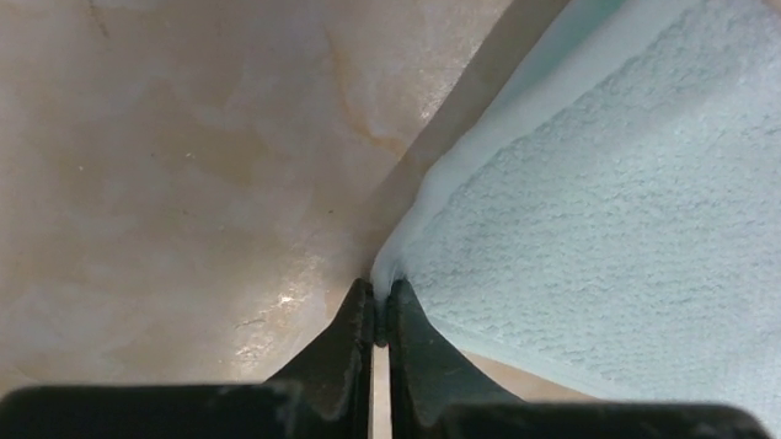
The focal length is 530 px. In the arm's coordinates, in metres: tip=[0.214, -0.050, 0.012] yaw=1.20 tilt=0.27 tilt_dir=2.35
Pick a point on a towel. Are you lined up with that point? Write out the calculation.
Towel: at (640, 246)
Spot straight below the gripper: (381, 286)
Offset right in the image: about 0.073 m
Offset up in the image: about 0.010 m
Image right, in the arm's axes = (cos(yaw), sin(yaw)) = (cos(1.20), sin(1.20)) = (0.362, 0.932)
Image up, in the arm's axes = (-sin(yaw), cos(yaw)) = (-0.932, 0.362)
Move = offset right * image right + offset up * image up = 0.073 * (0.362, 0.932) + 0.010 * (-0.932, 0.362) = (0.017, 0.072) m
Goal = tip + move = (0.214, -0.050) + (0.017, 0.072) = (0.231, 0.022) m
Length of the move = sqrt(0.017^2 + 0.072^2) = 0.074 m
Lined up (within 0.02 m)? 0.074 >= 0.02, so no
